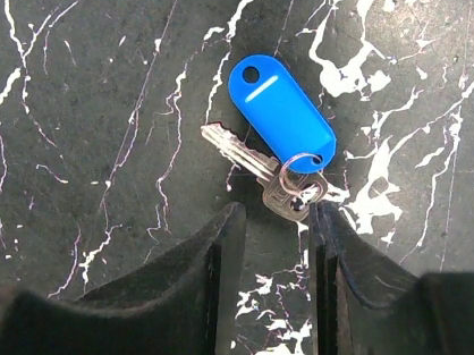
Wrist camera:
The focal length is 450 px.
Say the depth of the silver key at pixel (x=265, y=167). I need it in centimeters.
16.9 cm

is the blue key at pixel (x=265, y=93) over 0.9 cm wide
Yes

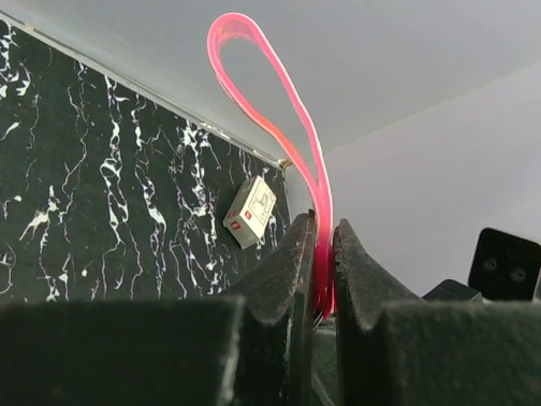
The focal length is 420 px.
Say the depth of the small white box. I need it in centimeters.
62.6 cm

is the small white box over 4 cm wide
Yes

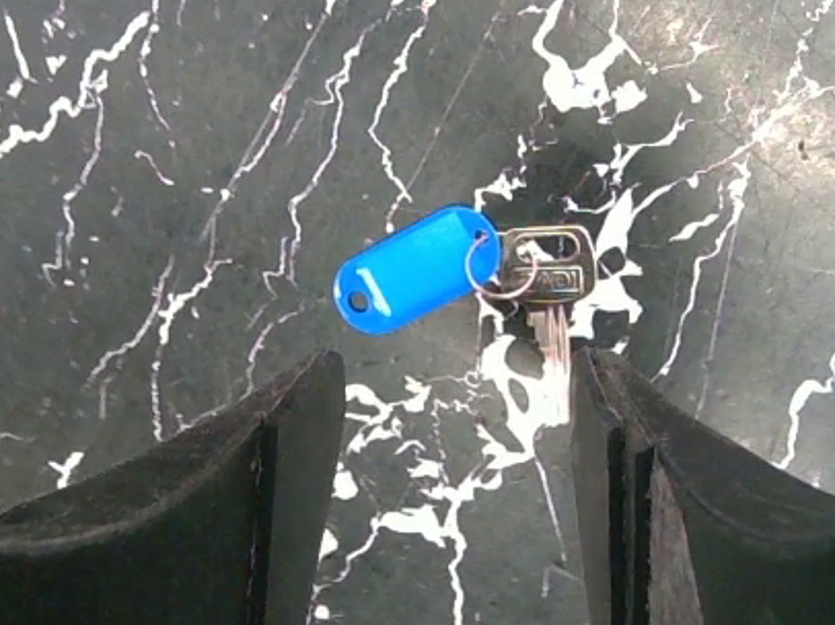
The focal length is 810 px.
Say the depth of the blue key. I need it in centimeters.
21.1 cm

